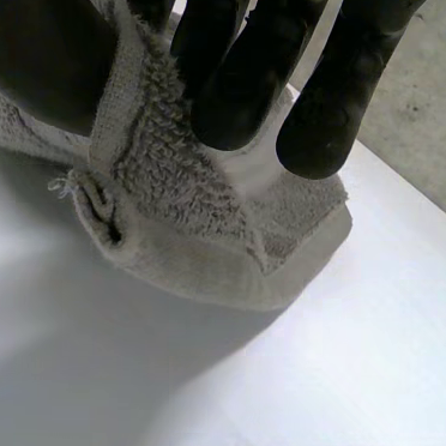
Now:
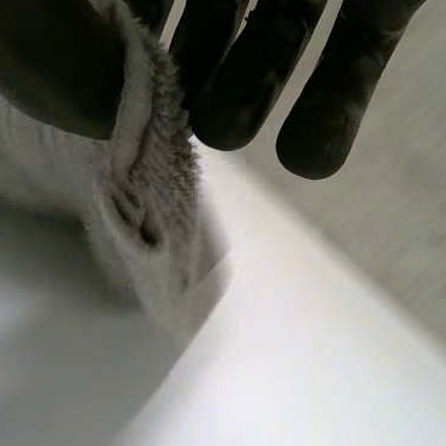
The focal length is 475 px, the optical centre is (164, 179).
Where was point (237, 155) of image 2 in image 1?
hidden
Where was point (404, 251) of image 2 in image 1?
out of view
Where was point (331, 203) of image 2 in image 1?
[444, 161]
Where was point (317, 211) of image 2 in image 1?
[427, 171]
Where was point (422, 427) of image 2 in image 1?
out of view
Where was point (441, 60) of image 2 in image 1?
out of view
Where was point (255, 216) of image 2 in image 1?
[363, 174]
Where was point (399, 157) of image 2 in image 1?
out of view
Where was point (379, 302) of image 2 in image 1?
out of view
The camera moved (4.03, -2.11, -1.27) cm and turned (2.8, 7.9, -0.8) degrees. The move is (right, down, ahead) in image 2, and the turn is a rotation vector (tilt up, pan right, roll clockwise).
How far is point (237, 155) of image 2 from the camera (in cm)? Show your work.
Match in image 1: hidden, so can't triangulate
Estimated depth ≈ 71.0 cm
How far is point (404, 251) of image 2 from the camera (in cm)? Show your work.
Match in image 1: out of view, so can't triangulate
Estimated depth ≈ 62.0 cm
